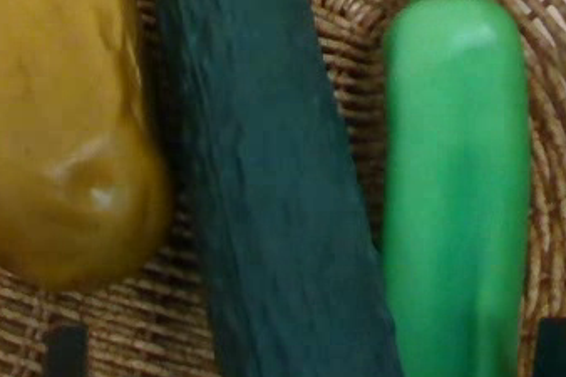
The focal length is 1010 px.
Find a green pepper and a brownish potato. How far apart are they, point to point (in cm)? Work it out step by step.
Green pepper: at (459, 222), depth ≈ 22.4 cm
Brownish potato: at (44, 103), depth ≈ 23.7 cm
Gap across the image ≈ 9.7 cm
Depth gap = 23.7 − 22.4 = 1.3 cm
Distance = √(gap across the image² + depth gap²) = √(9.7² + 1.3²) = 9.8 cm
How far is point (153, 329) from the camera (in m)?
0.272
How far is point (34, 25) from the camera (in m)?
0.243
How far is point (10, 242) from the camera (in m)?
0.242
